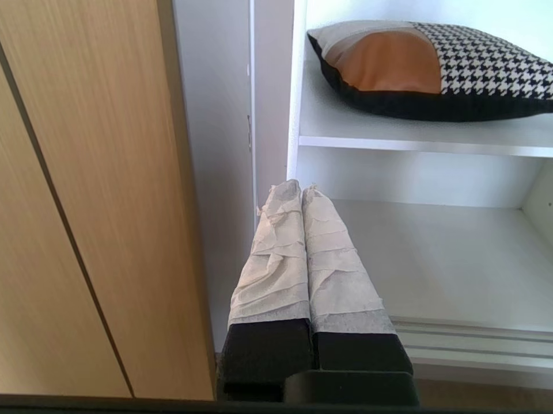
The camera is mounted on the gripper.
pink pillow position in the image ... Pink pillow not visible.
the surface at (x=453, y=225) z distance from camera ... 1168 mm.
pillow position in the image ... (x=439, y=69)
